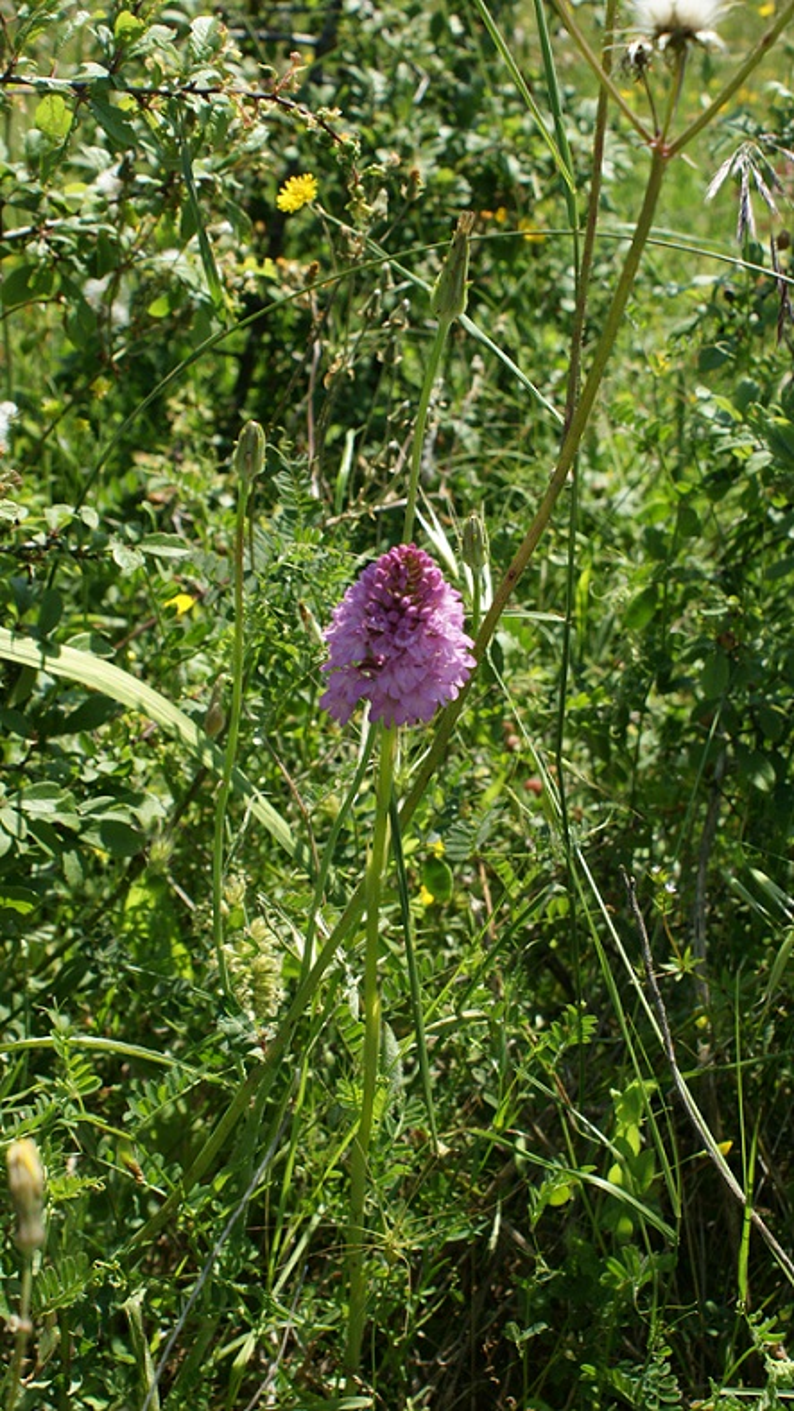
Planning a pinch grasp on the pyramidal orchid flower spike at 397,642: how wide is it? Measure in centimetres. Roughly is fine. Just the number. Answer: 4
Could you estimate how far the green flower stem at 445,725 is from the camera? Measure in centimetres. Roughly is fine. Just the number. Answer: 56
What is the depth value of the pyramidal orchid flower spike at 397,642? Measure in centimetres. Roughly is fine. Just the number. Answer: 55
